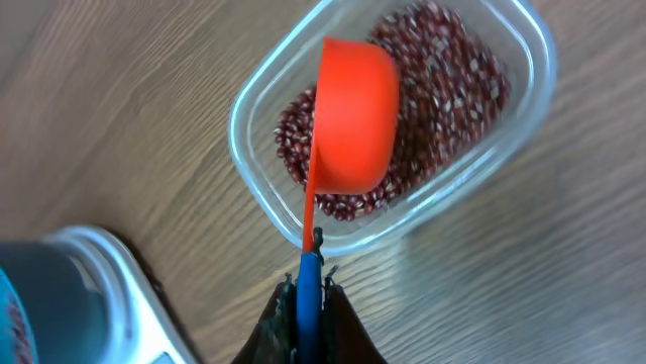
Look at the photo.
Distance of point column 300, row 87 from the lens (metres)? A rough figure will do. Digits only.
0.21
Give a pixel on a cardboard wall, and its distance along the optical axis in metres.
Can't see any cardboard wall
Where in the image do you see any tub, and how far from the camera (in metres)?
column 240, row 142, 0.19 metres
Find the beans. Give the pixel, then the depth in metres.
column 443, row 70, 0.19 metres
